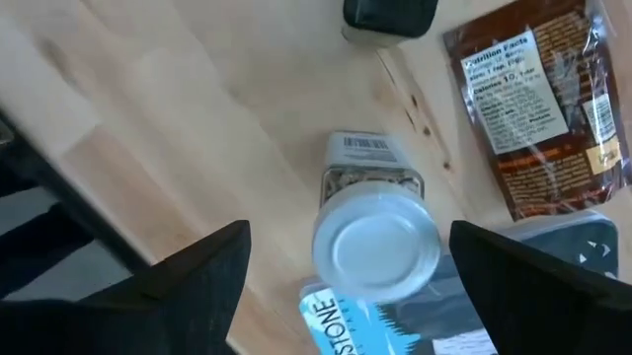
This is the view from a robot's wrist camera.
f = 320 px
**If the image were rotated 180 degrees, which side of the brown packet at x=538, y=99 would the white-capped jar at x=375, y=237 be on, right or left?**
right

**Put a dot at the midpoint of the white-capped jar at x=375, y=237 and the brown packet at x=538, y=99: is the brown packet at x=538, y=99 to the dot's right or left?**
right

